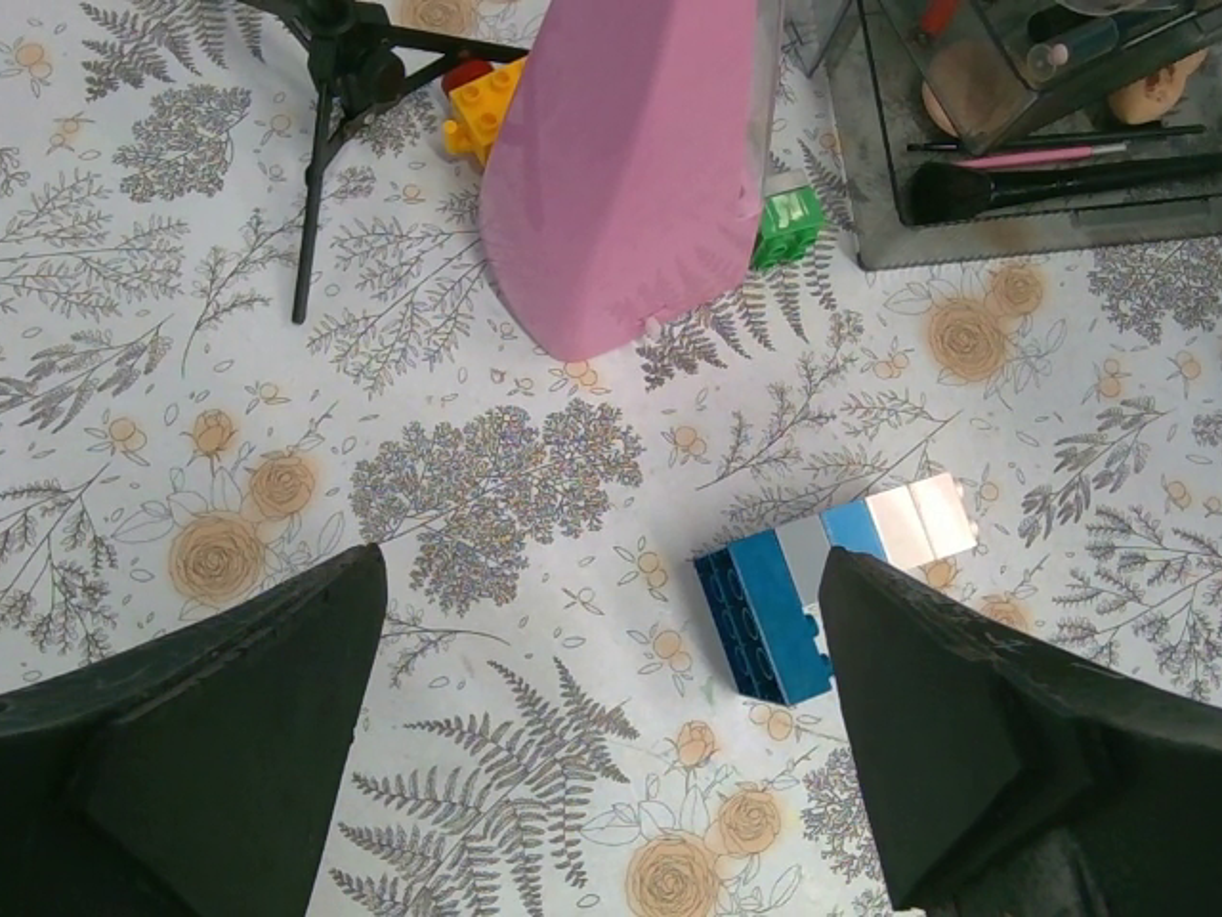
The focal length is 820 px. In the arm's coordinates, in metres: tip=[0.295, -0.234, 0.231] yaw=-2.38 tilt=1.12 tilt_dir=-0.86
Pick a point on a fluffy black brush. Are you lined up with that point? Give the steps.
Fluffy black brush: pixel (957, 191)
Going straight down, the gripper lands at: (548, 631)
Offset right in the image ≈ 0.198 m
Offset up in the image ≈ 0.215 m
Image right, in the arm's axes = (cos(yaw), sin(yaw)) = (cos(-2.38), sin(-2.38)) = (-0.724, -0.690)
Image up, in the arm's axes = (-sin(yaw), cos(yaw)) = (0.690, -0.724)
Move = offset right × image right + offset up × image up = 0.198 × (-0.724, -0.690) + 0.215 × (0.690, -0.724) = (0.005, -0.292) m
New position = tip + move = (0.295, -0.234) + (0.005, -0.292) = (0.300, -0.526) m
Length of the move = √(0.005² + (-0.292)²) = 0.292 m
Lined up (within 0.02 m)? 0.292 ≥ 0.02, so no
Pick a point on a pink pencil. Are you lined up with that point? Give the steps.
Pink pencil: pixel (1062, 153)
Going straight down, the gripper lands at: (548, 631)
Offset right in the image ≈ 0.259 m
Offset up in the image ≈ 0.242 m
Image right, in the arm's axes = (cos(yaw), sin(yaw)) = (cos(-2.38), sin(-2.38)) = (-0.724, -0.690)
Image up, in the arm's axes = (-sin(yaw), cos(yaw)) = (0.690, -0.724)
Move = offset right × image right + offset up × image up = 0.259 × (-0.724, -0.690) + 0.242 × (0.690, -0.724) = (-0.021, -0.354) m
New position = tip + move = (0.295, -0.234) + (-0.021, -0.354) = (0.274, -0.588) m
Length of the move = √((-0.021)² + (-0.354)²) = 0.355 m
Lined up (within 0.02 m)? 0.355 ≥ 0.02, so no
